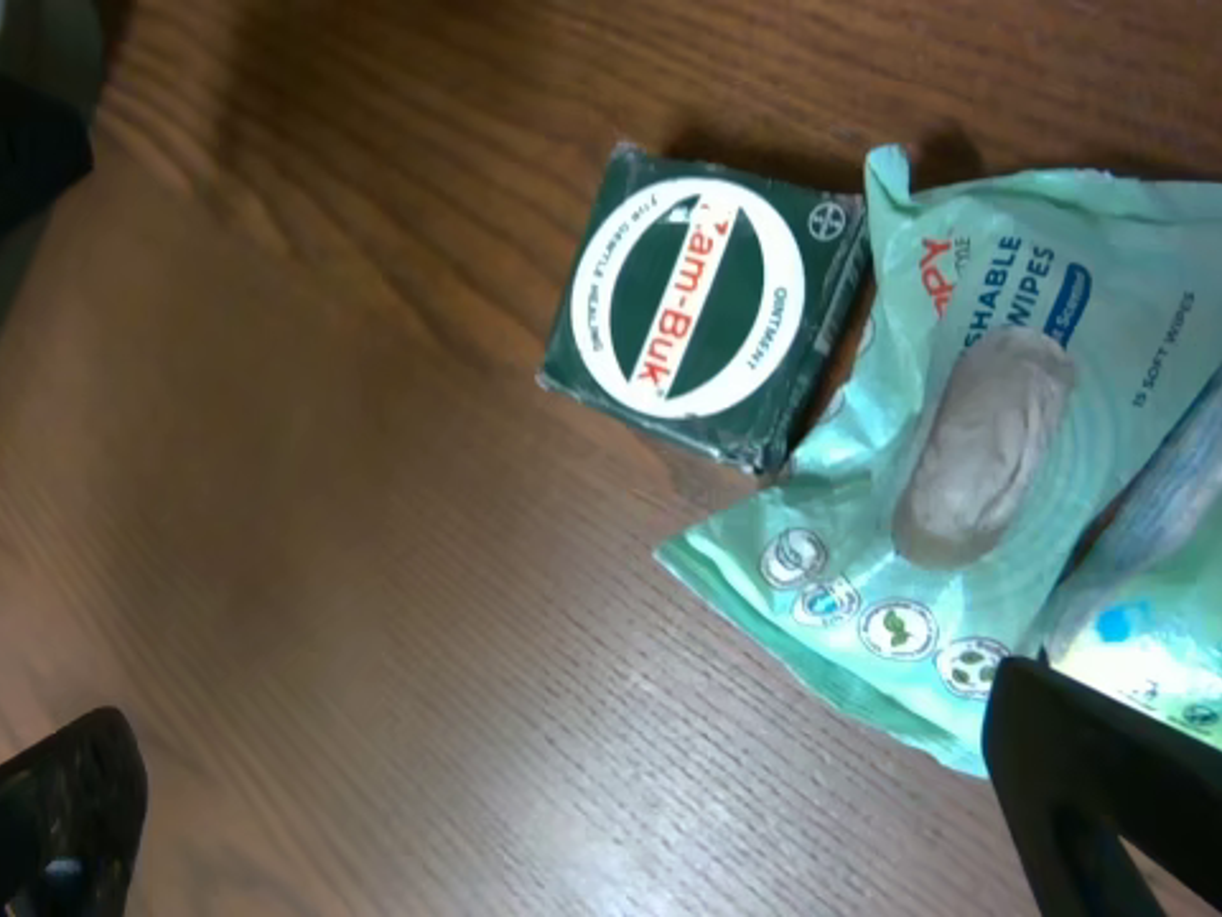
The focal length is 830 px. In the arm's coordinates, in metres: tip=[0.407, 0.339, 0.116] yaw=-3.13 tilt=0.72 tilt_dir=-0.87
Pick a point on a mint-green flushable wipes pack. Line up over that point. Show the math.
Mint-green flushable wipes pack: at (1080, 281)
Where the gripper would land: (751, 661)
Offset right in the image ≈ 0.062 m
Offset up in the image ≈ 0.071 m
Image right, in the arm's axes = (cos(yaw), sin(yaw)) = (cos(-3.13), sin(-3.13)) = (-1.000, -0.012)
Image up, in the arm's axes = (-sin(yaw), cos(yaw)) = (0.012, -1.000)
Move = offset right × image right + offset up × image up = 0.062 × (-1.000, -0.012) + 0.071 × (0.012, -1.000) = (-0.061, -0.072) m
Target = tip + move = (0.407, 0.339) + (-0.061, -0.072) = (0.346, 0.267) m
Distance to move = √((-0.061)² + (-0.072)²) = 0.094 m
Lined up to begin with (within 0.02 m)? 0.094 ≥ 0.02, so no
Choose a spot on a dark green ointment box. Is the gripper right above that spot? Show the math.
Dark green ointment box: at (724, 253)
Where the gripper would land: (751, 661)
Offset right in the image ≈ -0.005 m
Offset up in the image ≈ 0.090 m
Image right, in the arm's axes = (cos(yaw), sin(yaw)) = (cos(-3.13), sin(-3.13)) = (-1.000, -0.012)
Image up, in the arm's axes = (-sin(yaw), cos(yaw)) = (0.012, -1.000)
Move = offset right × image right + offset up × image up = -0.005 × (-1.000, -0.012) + 0.090 × (0.012, -1.000) = (0.006, -0.090) m
Target = tip + move = (0.407, 0.339) + (0.006, -0.090) = (0.413, 0.249) m
Distance to move = √(0.006² + (-0.090)²) = 0.090 m
Lined up (within 0.02 m)? 0.090 ≥ 0.02, so no
